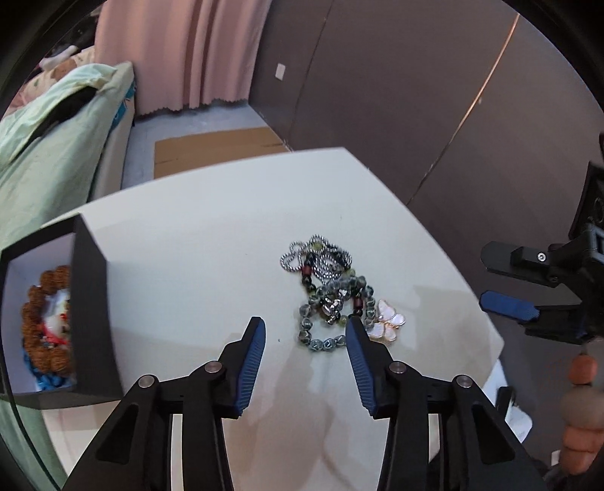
From the viewpoint of this photo, the point at (478, 282) is 49 centimetres away.
From the viewpoint of this photo, the point at (321, 210) is 24 centimetres away.
The additional distance from the camera to the point at (138, 284), beyond the point at (207, 444), is 10 centimetres.
Of the point at (335, 90) and the point at (214, 94), the one nearer the lens is the point at (335, 90).
In camera coordinates, the point at (278, 243) has a depth of 20 centimetres.
